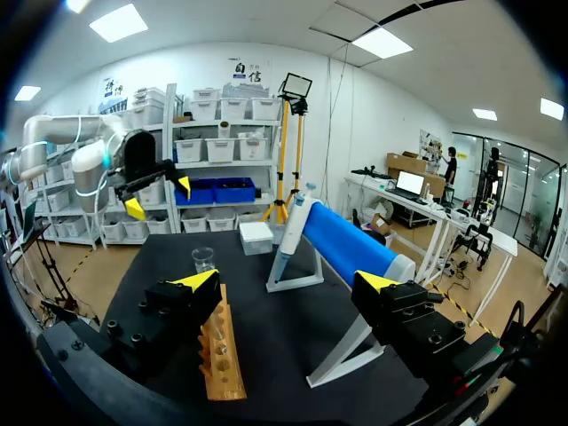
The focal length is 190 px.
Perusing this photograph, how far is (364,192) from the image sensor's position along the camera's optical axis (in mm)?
2919

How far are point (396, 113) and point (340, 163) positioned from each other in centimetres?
165.6

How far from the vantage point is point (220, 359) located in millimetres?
196

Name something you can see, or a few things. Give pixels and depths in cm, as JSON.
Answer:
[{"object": "blue cylinder stand", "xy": [351, 244], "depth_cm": 23.7}]

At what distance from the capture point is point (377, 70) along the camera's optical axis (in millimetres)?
2233

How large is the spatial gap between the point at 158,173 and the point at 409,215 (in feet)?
10.877

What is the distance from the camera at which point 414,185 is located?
1.719 m

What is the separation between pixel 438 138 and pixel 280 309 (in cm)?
522.6

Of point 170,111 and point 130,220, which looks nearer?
point 170,111

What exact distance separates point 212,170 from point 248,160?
703 millimetres

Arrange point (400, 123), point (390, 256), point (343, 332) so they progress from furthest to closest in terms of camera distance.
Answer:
point (400, 123)
point (343, 332)
point (390, 256)

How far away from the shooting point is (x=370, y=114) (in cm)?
262.4

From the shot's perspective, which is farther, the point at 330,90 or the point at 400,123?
the point at 400,123

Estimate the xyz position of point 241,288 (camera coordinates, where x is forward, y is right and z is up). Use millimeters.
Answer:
(469, -126, -224)

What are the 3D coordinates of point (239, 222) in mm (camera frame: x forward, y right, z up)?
(2119, -563, -176)

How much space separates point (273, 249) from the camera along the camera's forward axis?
67.4 cm

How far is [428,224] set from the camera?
279.4 centimetres

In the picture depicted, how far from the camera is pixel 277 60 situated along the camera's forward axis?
1.963 metres
